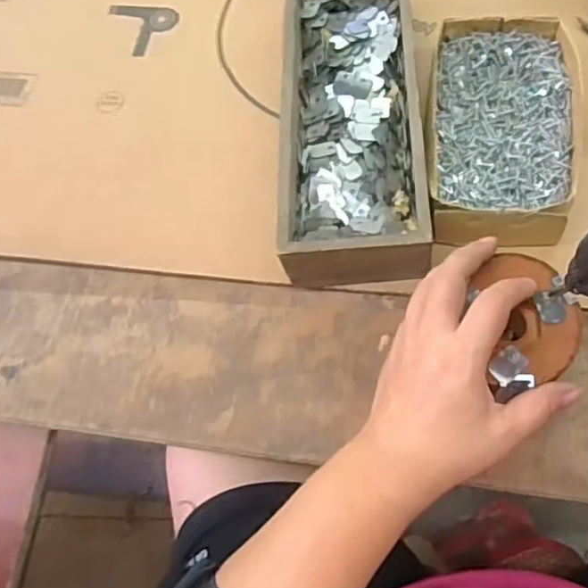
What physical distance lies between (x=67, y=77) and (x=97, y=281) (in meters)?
0.19

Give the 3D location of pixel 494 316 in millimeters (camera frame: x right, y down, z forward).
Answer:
(103, 11, 296)

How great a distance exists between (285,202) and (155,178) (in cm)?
15.5

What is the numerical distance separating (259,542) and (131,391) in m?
0.18

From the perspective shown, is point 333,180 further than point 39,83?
No

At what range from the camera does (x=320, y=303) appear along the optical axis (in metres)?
0.46

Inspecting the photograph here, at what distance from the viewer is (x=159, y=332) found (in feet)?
1.56

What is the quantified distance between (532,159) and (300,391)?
239 mm

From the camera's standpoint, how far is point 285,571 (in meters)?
0.30

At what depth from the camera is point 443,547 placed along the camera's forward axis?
2.675 ft

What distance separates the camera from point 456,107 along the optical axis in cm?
45.4

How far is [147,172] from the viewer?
1.711ft

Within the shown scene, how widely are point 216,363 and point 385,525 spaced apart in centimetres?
20.0

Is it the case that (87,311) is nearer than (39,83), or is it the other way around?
(87,311)

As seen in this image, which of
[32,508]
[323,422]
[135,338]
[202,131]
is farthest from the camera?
[32,508]

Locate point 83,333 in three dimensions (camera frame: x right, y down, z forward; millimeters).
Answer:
(-147, 25, 488)

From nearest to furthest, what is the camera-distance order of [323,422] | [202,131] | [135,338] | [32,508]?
1. [323,422]
2. [135,338]
3. [202,131]
4. [32,508]

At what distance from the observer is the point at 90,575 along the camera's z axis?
2.672 feet

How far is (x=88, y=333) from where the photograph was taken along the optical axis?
487 mm

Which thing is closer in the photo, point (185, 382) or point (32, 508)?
point (185, 382)

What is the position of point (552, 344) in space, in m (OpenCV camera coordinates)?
(0.144, 0.027, 0.317)

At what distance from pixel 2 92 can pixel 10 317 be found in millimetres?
199

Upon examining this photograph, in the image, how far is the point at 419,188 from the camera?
39.8 centimetres
